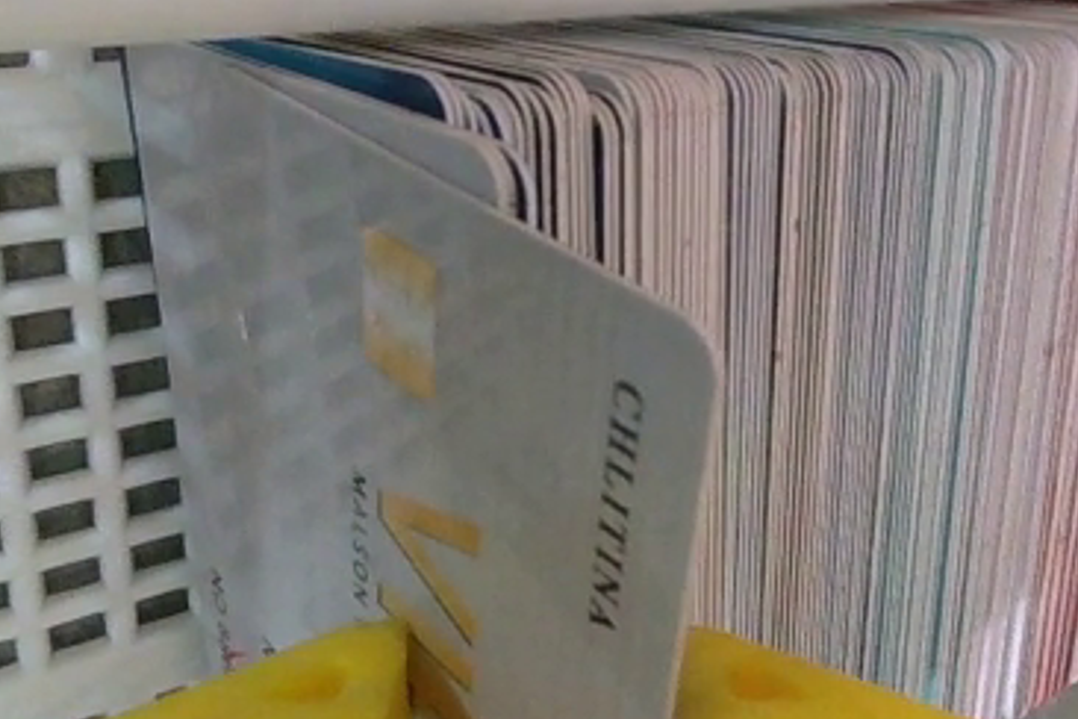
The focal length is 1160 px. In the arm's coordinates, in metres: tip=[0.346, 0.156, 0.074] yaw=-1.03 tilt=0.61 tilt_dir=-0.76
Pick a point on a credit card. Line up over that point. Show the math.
Credit card: pixel (502, 405)
Spot straight below the gripper: (284, 425)
Gap right in the picture ≈ -0.009 m (as if seen from straight overhead; perspective puts the point's pixel right of the landing spot)
Gap up in the picture ≈ 0.030 m
Picture right, in the arm's axes = (cos(yaw), sin(yaw)) = (cos(-1.03), sin(-1.03)) = (0.515, -0.857)
Picture up, in the arm's axes = (-sin(yaw), cos(yaw)) = (0.857, 0.515)
Move = gap right × picture right + gap up × picture up = -0.009 × (0.515, -0.857) + 0.030 × (0.857, 0.515) = (0.021, 0.023) m
Target = tip + move = (0.346, 0.156) + (0.021, 0.023) = (0.367, 0.179) m
Length of the move = √(0.021² + 0.023²) = 0.031 m
Lined up before moving (within 0.02 m)? 0.031 ≥ 0.02, so no
